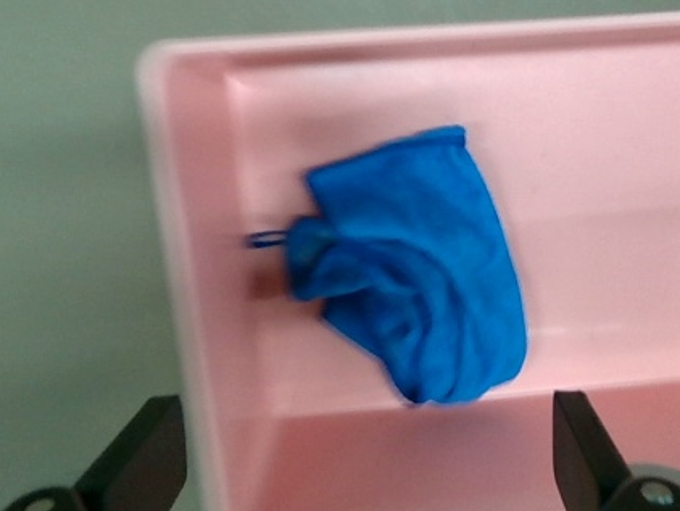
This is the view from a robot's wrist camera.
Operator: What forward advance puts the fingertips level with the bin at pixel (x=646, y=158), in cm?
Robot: 21.1cm
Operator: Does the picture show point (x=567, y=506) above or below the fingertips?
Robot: below
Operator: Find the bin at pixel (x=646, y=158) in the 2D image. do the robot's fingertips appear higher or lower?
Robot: lower
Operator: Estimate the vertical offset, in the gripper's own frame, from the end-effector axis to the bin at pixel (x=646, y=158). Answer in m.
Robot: 0.046m up
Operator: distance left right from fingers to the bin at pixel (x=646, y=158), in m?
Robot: 0.154m to the right
